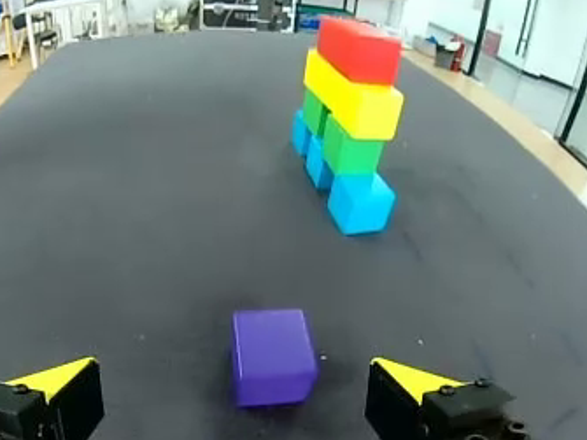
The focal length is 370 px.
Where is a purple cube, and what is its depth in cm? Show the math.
Pixel: (275, 356)
Edges: (232, 360), (316, 356)
Size in the image = √((316 - 232)² + (360 - 356)²) = 84 px
Physical size ≈ 3.2 cm
Distance = focal length × physical size / size in the image = 370 × 3.2 / 84 = 14.1 cm
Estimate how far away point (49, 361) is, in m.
0.152
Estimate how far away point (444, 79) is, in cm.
333.4
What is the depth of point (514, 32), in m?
3.003
